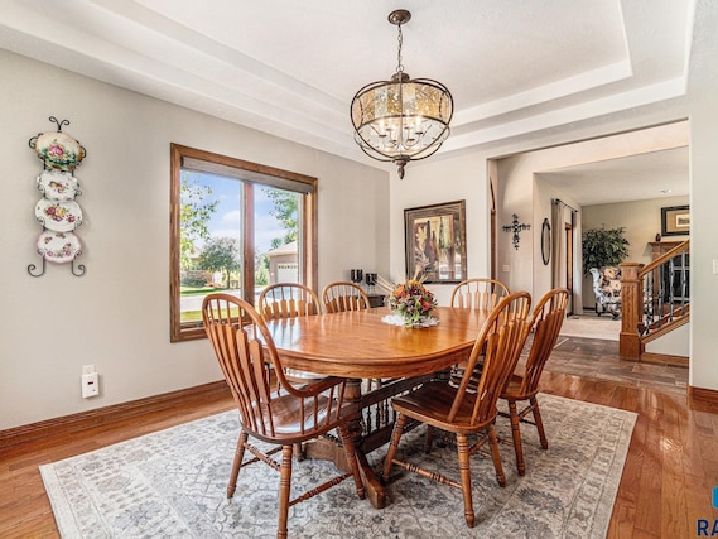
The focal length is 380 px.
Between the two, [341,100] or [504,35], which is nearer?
[504,35]

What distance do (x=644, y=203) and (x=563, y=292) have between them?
8.93 meters

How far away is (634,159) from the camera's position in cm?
570

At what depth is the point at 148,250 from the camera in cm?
290

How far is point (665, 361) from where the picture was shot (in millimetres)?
4285

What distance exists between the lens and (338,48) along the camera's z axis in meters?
2.75

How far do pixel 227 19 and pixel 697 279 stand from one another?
4025 millimetres

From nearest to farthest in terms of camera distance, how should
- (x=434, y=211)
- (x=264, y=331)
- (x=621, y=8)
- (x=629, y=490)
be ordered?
(x=264, y=331), (x=629, y=490), (x=621, y=8), (x=434, y=211)

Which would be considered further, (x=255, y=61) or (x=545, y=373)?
(x=545, y=373)

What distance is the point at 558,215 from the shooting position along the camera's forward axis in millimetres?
7482

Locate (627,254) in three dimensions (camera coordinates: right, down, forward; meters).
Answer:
(6.33, -0.36, 9.10)

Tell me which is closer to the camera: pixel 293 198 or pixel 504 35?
pixel 504 35

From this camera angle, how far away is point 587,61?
299cm

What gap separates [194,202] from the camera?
10.7 feet

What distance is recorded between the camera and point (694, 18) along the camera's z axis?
2046 mm

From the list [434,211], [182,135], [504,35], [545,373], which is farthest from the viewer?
[434,211]

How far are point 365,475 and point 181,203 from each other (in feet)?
8.40

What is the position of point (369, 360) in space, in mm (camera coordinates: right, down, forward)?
(37, 349, 1455)

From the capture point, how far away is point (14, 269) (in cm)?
230

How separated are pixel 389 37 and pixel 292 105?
4.01ft

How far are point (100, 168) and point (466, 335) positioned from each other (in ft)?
8.82

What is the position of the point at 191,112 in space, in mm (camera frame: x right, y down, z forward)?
(-1418, -1320, 3160)

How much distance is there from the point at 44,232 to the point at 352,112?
7.01 ft
